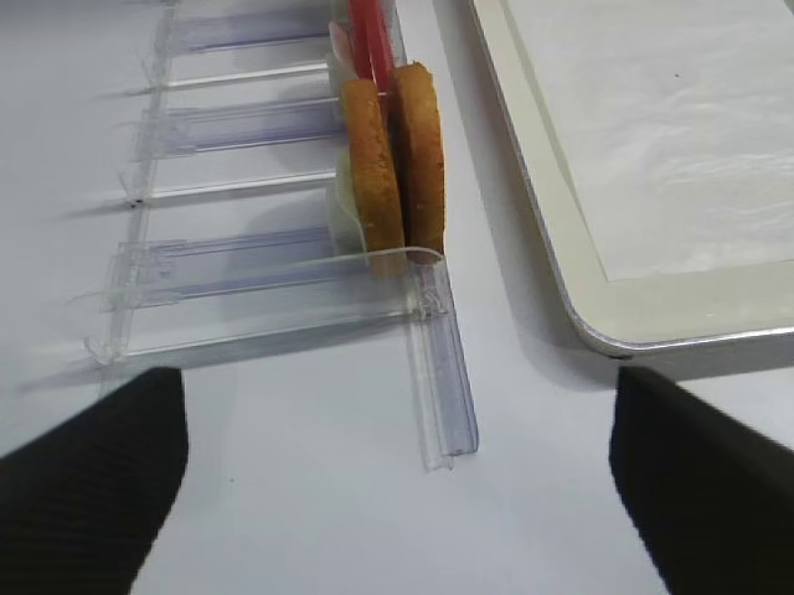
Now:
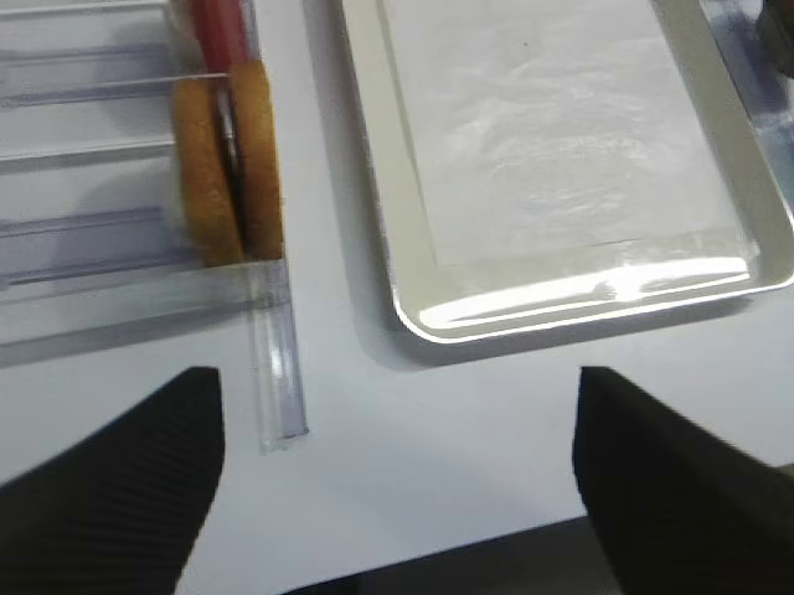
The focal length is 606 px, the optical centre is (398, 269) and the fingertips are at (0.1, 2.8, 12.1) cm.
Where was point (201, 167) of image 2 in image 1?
[370, 139]
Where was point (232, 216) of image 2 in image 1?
[397, 192]
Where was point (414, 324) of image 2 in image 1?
[593, 330]
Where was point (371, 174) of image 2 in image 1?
[528, 185]
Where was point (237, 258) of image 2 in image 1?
[400, 242]
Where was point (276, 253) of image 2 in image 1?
[437, 243]
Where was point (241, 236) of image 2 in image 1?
[404, 218]
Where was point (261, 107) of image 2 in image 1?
[425, 89]
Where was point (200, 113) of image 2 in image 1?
[368, 94]
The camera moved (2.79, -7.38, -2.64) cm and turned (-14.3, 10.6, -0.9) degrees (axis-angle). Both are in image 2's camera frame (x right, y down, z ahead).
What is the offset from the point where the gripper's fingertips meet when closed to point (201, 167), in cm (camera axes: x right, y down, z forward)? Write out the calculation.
Same point in image 1: (370, 139)
Lens distortion: small
Without the rotation = (370, 139) rotated by (14.3, -10.6, 0.9) degrees = (250, -40)
Parallax in y = -40 - 167 = -207 px
Pixels from centre = -40 - 269 = -309 px
Depth = (focal length · move down - pixels from centre · move ahead) / parallax = (606 · (-7.38) - (-309) · (-2.64)) / (-207) = (-4472.28 - 815.76) / (-207) = -5288.04 / (-207) = 25.5 cm
Right of the camera = (x - centre x) · depth / focal length = (201 - 398) · 25.5 / 606 = -8.3 cm
Down from the camera = (y - centre y) · depth / focal length = (167 - 269) · 25.5 / 606 = -4.3 cm
From the fingertips = (right, down, depth) - fingertips = (-8.3, -4.3, 25.5) - (0.1, 2.8, 12.1) = (-8.4, -7.1, 13.4) cm
Between the fingers? no
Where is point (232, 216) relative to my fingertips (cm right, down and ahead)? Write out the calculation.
Same point in image 1: (397, 192)
Lens distortion: small
Without the rotation = (397, 192) rotated by (14.3, -10.6, 0.9) degrees = (282, 25)
Parallax in y = 25 - 216 = -191 px
Pixels from centre = 25 - 269 = -244 px
Depth = (focal length · move down - pixels from centre · move ahead) / parallax = (606 · (-7.38) - (-244) · (-2.64)) / (-191) = (-4472.28 - 644.16) / (-191) = -5116.44 / (-191) = 26.8 cm
Right of the camera = (x - centre x) · depth / focal length = (232 - 398) · 26.8 / 606 = -7.3 cm
Down from the camera = (y - centre y) · depth / focal length = (216 - 269) · 26.8 / 606 = -2.3 cm
From the fingertips = (right, down, depth) - fingertips = (-7.3, -2.3, 26.8) - (0.1, 2.8, 12.1) = (-7.4, -5.1, 14.7) cm
Between the fingers? no
